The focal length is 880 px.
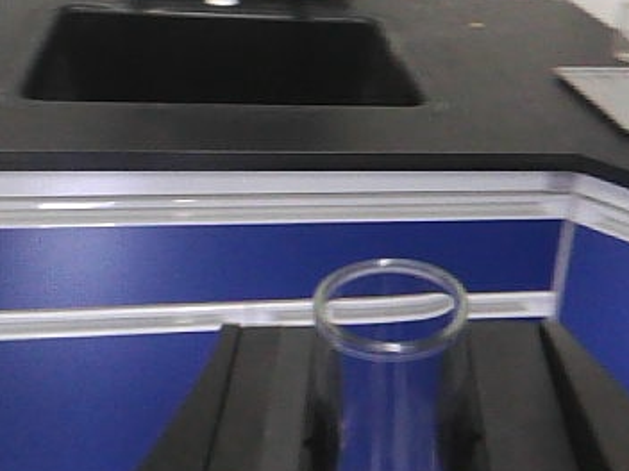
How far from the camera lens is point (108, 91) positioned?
1.45 metres

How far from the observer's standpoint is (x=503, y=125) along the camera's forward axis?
1086mm

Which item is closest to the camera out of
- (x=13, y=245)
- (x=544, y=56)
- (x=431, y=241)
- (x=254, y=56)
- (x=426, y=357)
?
(x=426, y=357)

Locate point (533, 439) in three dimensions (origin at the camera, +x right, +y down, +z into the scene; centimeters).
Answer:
(2.5, 2.4, 10.3)

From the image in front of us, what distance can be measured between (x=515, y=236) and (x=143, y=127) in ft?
1.54

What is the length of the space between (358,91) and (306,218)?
0.53 m

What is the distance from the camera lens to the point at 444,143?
1025 mm

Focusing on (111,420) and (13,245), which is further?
(111,420)

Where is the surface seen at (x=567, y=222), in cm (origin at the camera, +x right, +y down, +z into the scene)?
(31.9, -1.6, 109.7)

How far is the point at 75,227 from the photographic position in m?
1.01

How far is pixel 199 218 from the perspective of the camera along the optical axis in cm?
102.2

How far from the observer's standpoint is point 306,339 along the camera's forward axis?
0.12m

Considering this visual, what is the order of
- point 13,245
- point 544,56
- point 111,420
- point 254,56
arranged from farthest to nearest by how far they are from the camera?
1. point 254,56
2. point 544,56
3. point 111,420
4. point 13,245

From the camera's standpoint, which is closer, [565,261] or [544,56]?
[565,261]

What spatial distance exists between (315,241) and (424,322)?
941mm

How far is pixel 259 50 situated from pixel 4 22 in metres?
0.39

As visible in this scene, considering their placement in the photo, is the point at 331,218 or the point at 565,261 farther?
the point at 565,261

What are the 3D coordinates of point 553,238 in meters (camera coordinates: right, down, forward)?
(0.302, 0.005, 1.105)

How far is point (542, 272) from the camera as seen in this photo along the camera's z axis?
44.46 inches

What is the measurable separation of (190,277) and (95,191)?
6.08 inches

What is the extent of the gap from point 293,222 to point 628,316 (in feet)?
1.43

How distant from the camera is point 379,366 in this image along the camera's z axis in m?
0.10

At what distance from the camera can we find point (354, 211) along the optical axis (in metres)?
1.04
